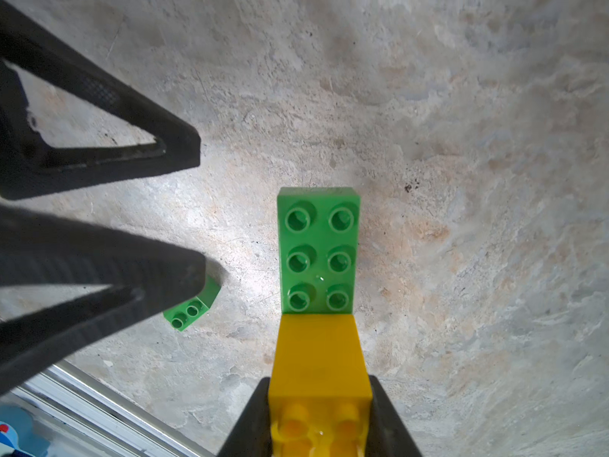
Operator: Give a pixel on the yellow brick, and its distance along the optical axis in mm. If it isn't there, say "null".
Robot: 319,356, 88 mm
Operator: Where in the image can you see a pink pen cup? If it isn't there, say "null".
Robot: null
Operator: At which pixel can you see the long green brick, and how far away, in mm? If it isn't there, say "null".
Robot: 319,248, 102 mm
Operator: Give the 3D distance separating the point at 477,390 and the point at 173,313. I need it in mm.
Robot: 301 mm
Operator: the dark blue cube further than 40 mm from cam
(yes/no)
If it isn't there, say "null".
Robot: null
